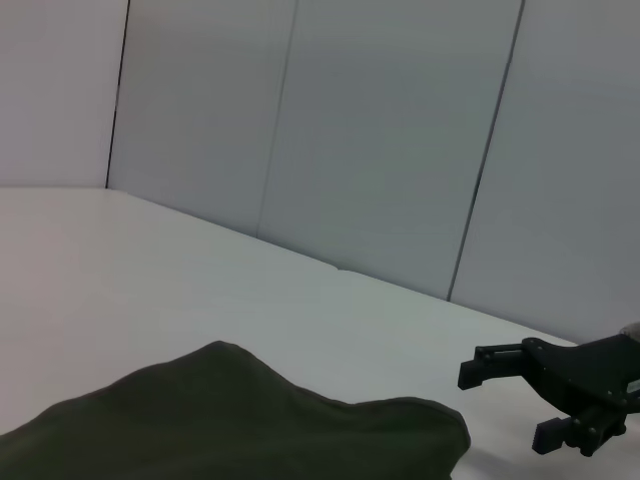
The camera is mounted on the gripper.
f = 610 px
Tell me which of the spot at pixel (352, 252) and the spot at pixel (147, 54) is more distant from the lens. spot at pixel (147, 54)
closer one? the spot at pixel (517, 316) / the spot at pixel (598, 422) spot at pixel (598, 422)
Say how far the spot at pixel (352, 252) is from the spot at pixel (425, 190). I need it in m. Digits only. 0.157
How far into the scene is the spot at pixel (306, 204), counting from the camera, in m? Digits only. 1.015
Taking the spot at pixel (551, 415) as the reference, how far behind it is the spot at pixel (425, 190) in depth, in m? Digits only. 0.345
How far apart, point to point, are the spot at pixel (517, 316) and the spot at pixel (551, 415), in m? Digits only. 0.306
